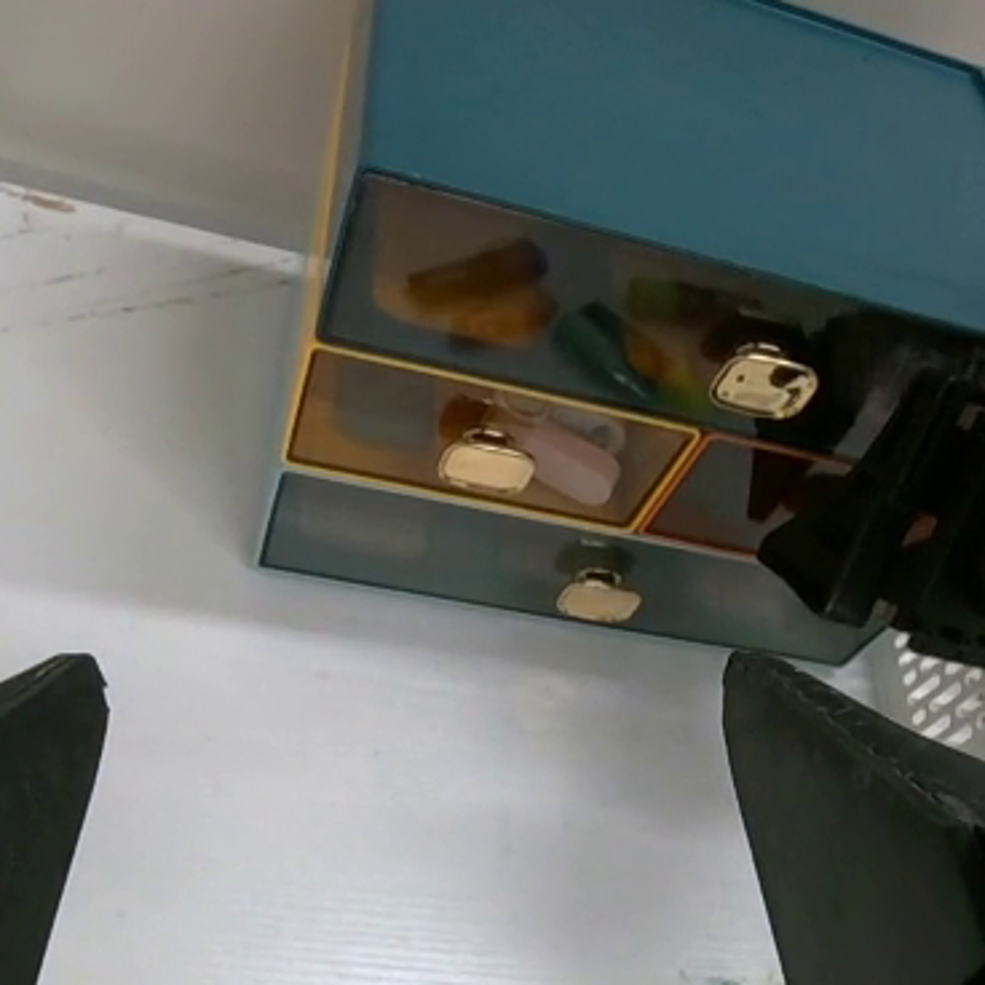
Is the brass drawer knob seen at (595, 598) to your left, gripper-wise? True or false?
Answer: false
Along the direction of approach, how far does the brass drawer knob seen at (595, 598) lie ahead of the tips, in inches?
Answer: about 8.6 in
